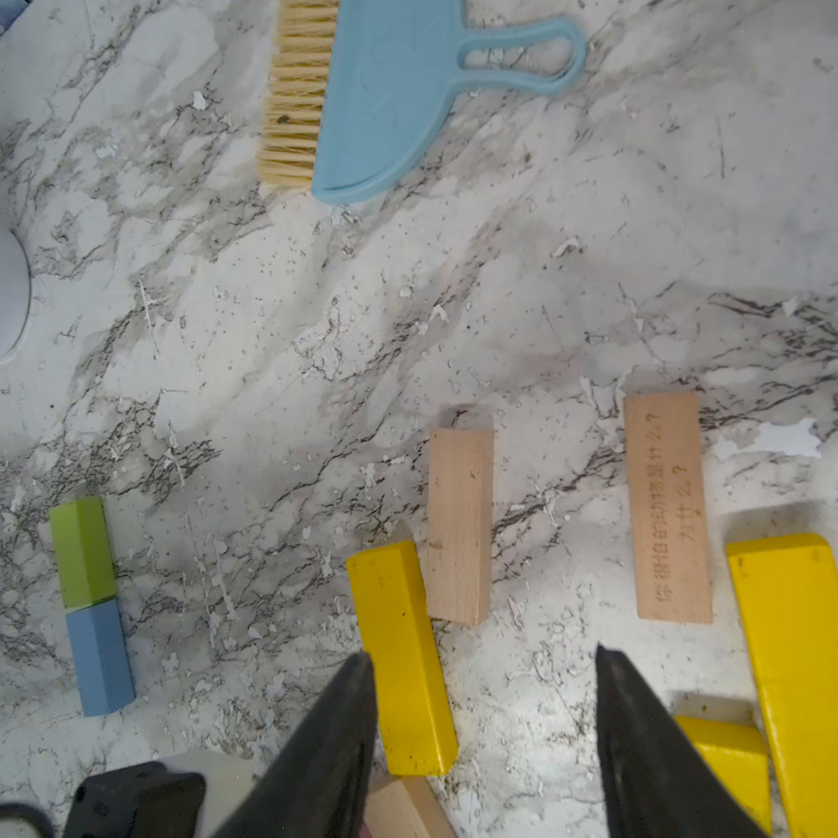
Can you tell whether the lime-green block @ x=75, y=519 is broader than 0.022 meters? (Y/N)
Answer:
Y
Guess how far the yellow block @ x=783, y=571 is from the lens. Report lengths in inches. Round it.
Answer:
6 inches
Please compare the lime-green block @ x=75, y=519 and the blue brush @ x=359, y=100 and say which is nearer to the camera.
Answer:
the blue brush
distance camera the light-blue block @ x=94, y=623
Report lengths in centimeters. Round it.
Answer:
28 centimeters
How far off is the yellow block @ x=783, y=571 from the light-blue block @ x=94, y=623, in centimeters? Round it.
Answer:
36 centimeters
